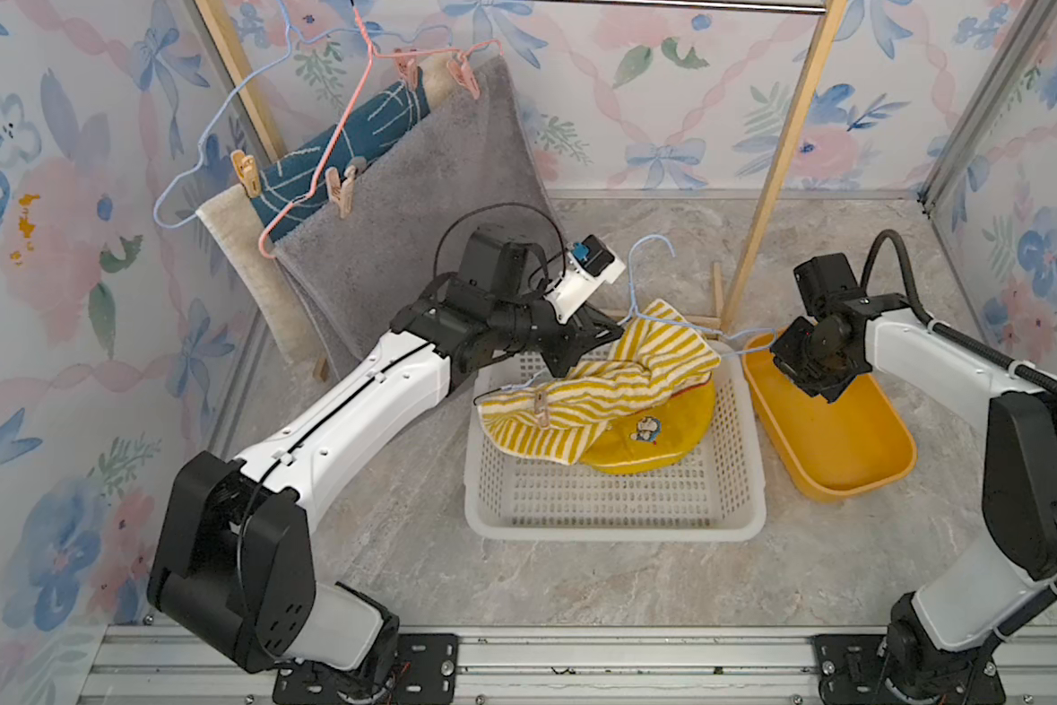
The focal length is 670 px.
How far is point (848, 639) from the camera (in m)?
0.773
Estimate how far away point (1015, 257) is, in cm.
105.1
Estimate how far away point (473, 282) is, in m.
0.640
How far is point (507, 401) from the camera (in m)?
0.802
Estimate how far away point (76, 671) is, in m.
0.752
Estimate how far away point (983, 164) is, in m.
1.128
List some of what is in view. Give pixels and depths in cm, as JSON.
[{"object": "white perforated plastic basket", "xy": [716, 491], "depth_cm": 87.5}, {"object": "beige towel", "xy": [235, 221], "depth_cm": 71.3}, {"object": "dark teal patterned towel", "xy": [290, 182], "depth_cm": 73.1}, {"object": "grey terry towel", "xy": [469, 165], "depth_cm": 85.0}, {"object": "aluminium base rail", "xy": [609, 697], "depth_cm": 74.8}, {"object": "orange clothespin", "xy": [245, 165], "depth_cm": 66.6}]
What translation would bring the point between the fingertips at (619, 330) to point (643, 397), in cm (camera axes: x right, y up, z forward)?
3.1, -8.3, 2.1
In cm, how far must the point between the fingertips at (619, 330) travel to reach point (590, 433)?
16.0
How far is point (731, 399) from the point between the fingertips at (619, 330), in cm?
20.9
